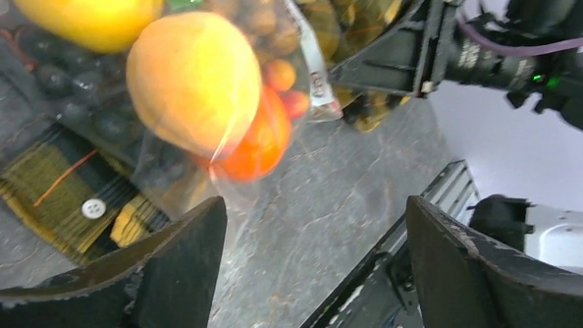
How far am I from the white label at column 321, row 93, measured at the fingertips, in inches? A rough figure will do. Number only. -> 9
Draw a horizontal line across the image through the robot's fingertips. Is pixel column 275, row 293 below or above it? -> below
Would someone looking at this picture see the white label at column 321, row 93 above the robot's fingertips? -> yes
